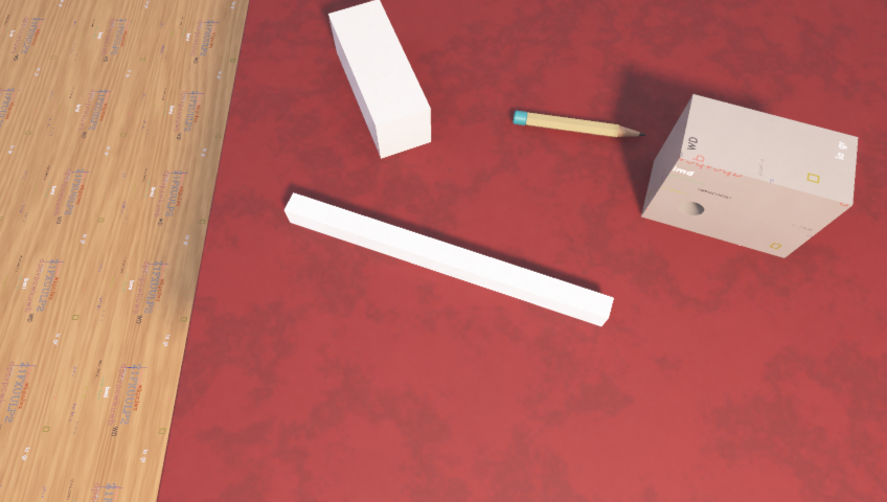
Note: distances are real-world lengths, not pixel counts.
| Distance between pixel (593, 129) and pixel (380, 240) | 19.3 cm |
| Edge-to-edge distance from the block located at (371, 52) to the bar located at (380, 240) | 6.0 cm |
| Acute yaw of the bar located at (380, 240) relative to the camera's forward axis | 71 degrees |
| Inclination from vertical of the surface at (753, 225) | 0 degrees |
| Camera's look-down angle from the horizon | 66 degrees |
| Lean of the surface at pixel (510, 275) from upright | 90 degrees |
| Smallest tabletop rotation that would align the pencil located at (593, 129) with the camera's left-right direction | 9 degrees |
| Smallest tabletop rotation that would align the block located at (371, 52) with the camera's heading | 22 degrees |
